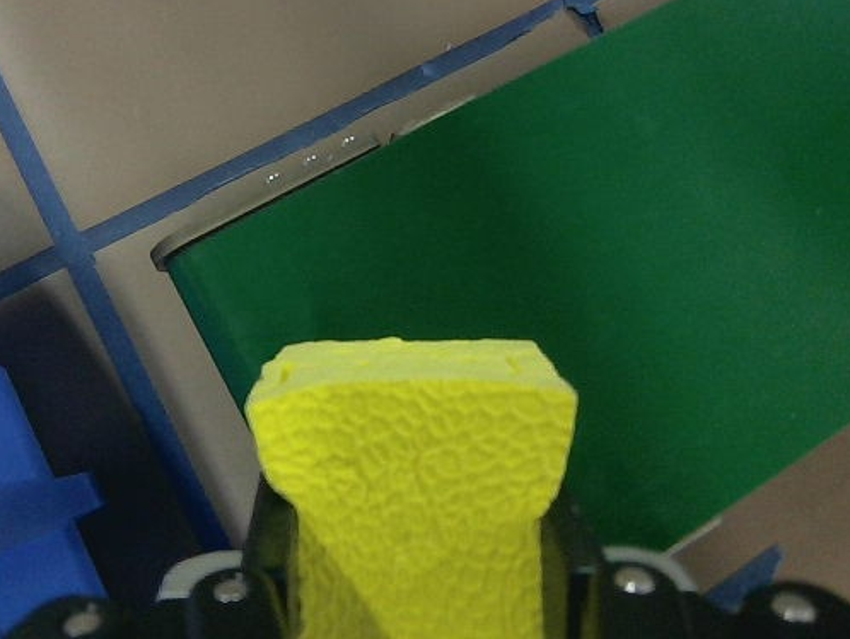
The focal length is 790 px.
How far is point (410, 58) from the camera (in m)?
0.343
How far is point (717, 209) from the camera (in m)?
0.259
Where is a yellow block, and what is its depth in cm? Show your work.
Location: (415, 455)
Edge pixels: (277, 488), (557, 488)
Size in the image = 557 − 277 = 280 px
Physical size ≈ 5.0 cm
Distance = focal length × physical size / size in the image = 790 × 5.0 / 280 = 14.1 cm
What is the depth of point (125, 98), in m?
0.330
